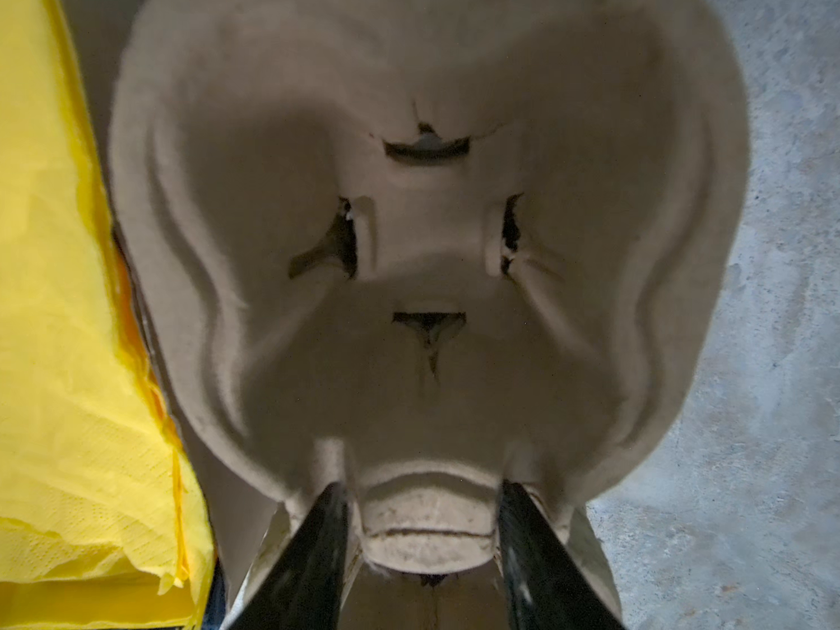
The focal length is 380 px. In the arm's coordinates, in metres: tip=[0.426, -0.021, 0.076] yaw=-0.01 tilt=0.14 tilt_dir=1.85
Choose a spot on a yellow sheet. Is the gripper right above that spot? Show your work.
Yellow sheet: pixel (37, 519)
Going straight down, the gripper lands at: (417, 505)
Error right in the picture ~ -0.143 m
Error up in the picture ~ -0.041 m
Picture right, in the arm's axes = (cos(yaw), sin(yaw)) = (cos(-0.01), sin(-0.01)) = (1.000, -0.010)
Picture up, in the arm's axes = (-sin(yaw), cos(yaw)) = (0.010, 1.000)
Move = error right * picture right + error up * picture up = -0.143 * (1.000, -0.010) + (-0.041) * (0.010, 1.000) = (-0.143, -0.040) m
Target = tip + move = (0.426, -0.021) + (-0.143, -0.040) = (0.283, -0.061) m
Length of the move = sqrt((-0.143)**2 + (-0.040)**2) = 0.148 m
Lined up (within 0.02 m)? 0.148 >= 0.02, so no
